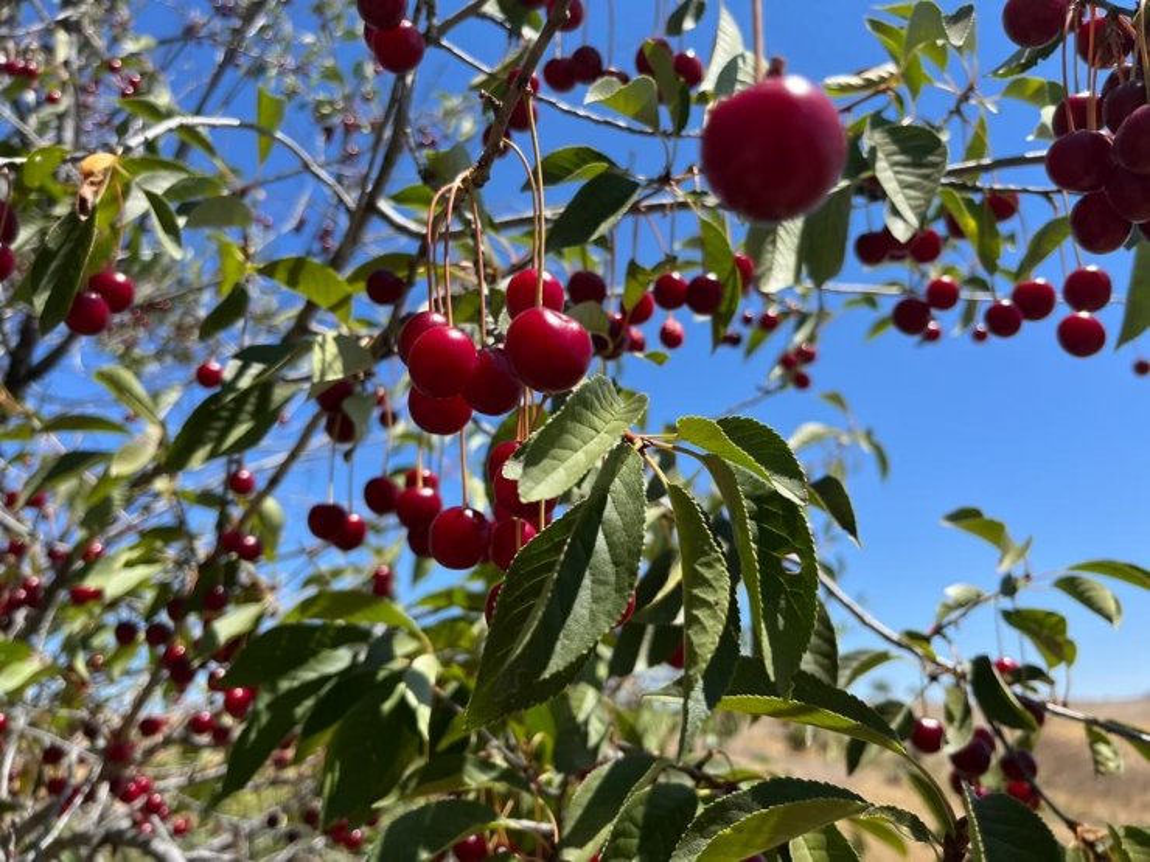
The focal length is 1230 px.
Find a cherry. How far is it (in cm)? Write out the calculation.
Pixel: (774, 148)
Endpoints: (718, 198), (829, 100)
Apparent span = √((829 - 718)² + (198 - 100)²) = 148 px
Actual span ≈ 2.0 cm
Depth = focal length · actual span / apparent span = 1230 · 2.0 / 148 = 16.6 cm
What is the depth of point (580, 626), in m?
0.20
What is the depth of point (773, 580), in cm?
22.4
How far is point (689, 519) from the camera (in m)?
0.22
